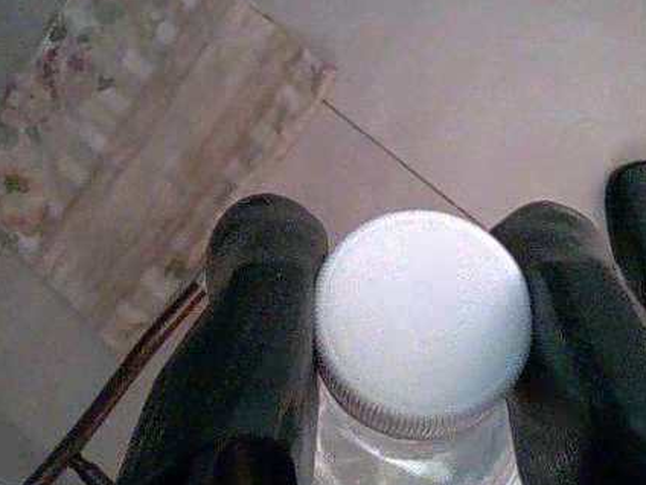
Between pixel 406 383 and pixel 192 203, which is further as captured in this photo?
pixel 192 203

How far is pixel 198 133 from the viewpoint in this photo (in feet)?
2.25

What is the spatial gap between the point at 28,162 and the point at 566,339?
0.80 m

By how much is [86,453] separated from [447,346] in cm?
83.6

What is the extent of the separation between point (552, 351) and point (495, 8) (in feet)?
1.91

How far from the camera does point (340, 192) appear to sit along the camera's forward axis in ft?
2.15

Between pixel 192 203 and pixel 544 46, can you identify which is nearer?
pixel 544 46

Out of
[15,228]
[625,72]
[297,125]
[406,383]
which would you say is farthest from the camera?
[15,228]

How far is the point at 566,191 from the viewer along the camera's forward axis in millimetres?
588

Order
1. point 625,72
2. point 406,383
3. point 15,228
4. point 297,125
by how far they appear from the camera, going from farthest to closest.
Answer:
point 15,228 > point 297,125 > point 625,72 > point 406,383

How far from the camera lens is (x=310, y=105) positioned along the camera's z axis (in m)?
0.65

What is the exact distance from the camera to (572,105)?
0.57 meters

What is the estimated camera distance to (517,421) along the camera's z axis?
83mm

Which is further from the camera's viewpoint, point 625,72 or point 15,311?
point 15,311

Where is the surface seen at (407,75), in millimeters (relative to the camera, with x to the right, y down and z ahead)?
(86, -169, 613)

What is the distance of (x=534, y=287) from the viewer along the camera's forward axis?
78 mm

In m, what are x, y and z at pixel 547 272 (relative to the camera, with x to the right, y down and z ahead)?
(0.028, 0.004, 0.077)

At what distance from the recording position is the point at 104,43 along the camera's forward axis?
2.289 ft

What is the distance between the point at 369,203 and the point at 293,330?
58.3cm

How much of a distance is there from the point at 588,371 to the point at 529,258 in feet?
0.07

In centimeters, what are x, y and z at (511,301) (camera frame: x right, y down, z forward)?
(2.3, 0.7, 7.6)

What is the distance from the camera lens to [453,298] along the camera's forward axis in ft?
0.25
